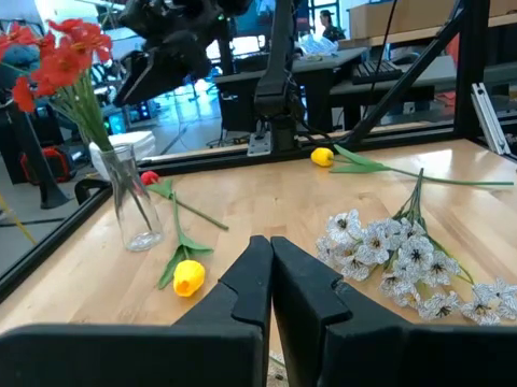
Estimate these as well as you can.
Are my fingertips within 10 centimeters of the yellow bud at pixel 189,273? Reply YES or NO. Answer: NO
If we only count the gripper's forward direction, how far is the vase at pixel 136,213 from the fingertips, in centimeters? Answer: about 35.7 centimeters
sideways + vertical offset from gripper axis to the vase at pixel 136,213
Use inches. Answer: left by 6.3 inches, down by 5.3 inches
